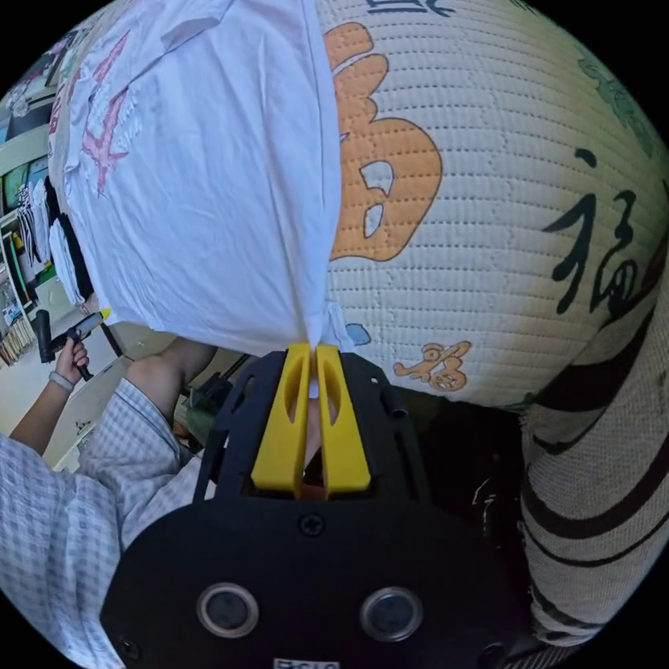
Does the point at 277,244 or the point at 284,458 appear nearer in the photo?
the point at 284,458

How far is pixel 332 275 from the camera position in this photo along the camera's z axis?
15.0 cm

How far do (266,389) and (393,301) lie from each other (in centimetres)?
9.9

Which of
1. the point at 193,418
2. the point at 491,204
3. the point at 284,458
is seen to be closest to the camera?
the point at 284,458

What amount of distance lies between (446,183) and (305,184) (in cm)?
7.9

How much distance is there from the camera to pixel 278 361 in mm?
101

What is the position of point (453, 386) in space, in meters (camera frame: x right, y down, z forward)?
(0.097, 0.040, 0.167)

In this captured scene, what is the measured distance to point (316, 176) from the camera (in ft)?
0.376

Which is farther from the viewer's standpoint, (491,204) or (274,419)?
(491,204)

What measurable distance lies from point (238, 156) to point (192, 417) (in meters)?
0.618

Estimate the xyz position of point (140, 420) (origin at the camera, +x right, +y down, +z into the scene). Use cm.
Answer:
(-37.6, 16.2, 31.4)

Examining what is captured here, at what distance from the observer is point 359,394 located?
86 mm

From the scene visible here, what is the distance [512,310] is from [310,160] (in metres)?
0.149

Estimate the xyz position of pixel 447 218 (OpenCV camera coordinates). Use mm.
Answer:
(63, -64, 108)

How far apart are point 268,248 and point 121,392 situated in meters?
0.464

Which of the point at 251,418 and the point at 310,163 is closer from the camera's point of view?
the point at 251,418

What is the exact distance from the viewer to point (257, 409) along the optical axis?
0.076 m

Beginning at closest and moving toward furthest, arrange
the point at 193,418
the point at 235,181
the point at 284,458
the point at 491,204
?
1. the point at 284,458
2. the point at 491,204
3. the point at 235,181
4. the point at 193,418

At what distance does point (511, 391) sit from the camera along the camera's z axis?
0.497 feet

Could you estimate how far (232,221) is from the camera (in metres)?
0.152

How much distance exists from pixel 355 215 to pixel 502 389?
17.0 cm

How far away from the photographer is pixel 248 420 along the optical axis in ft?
0.235

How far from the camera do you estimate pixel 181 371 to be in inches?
18.39
